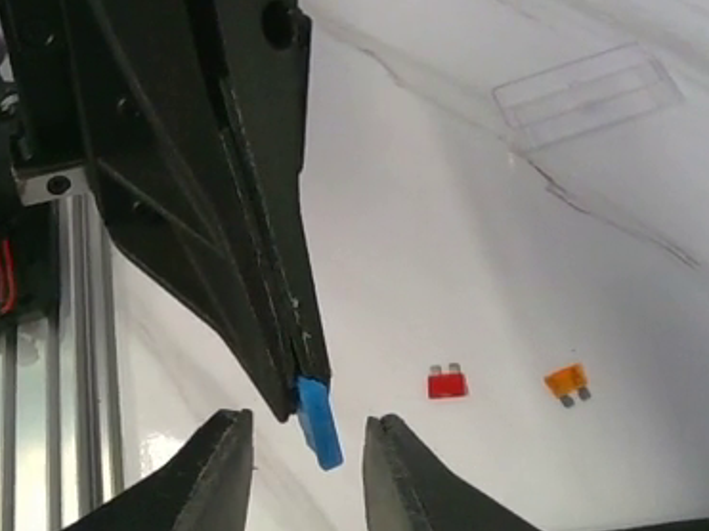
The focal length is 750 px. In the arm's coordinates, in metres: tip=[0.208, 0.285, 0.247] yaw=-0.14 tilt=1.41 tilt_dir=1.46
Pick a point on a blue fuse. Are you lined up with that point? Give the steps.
Blue fuse: pixel (318, 419)
Going straight down, the gripper lands at: (302, 444)
Error right in the picture: about 0.005 m
Error up in the picture: about 0.004 m
Picture right, in the arm's axes = (cos(yaw), sin(yaw)) = (cos(-0.14), sin(-0.14)) = (0.990, -0.140)
Picture up, in the arm's axes = (-sin(yaw), cos(yaw)) = (0.140, 0.990)
Move = error right * picture right + error up * picture up = 0.005 * (0.990, -0.140) + 0.004 * (0.140, 0.990) = (0.006, 0.003) m
New position = tip + move = (0.208, 0.285) + (0.006, 0.003) = (0.214, 0.288) m
Distance to move = sqrt(0.006^2 + 0.003^2) = 0.007 m
Lined up (within 0.02 m)? 0.007 < 0.02, so yes
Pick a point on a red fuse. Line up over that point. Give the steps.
Red fuse: pixel (444, 384)
Going straight down, the gripper lands at: (302, 444)
Error right in the picture: about 0.026 m
Error up in the picture: about 0.117 m
Picture right, in the arm's axes = (cos(yaw), sin(yaw)) = (cos(-0.14), sin(-0.14)) = (0.990, -0.140)
Picture up, in the arm's axes = (-sin(yaw), cos(yaw)) = (0.140, 0.990)
Move = error right * picture right + error up * picture up = 0.026 * (0.990, -0.140) + 0.117 * (0.140, 0.990) = (0.042, 0.112) m
New position = tip + move = (0.208, 0.285) + (0.042, 0.112) = (0.250, 0.397) m
Distance to move = sqrt(0.042^2 + 0.112^2) = 0.120 m
Lined up already (within 0.02 m)? 0.120 >= 0.02, so no
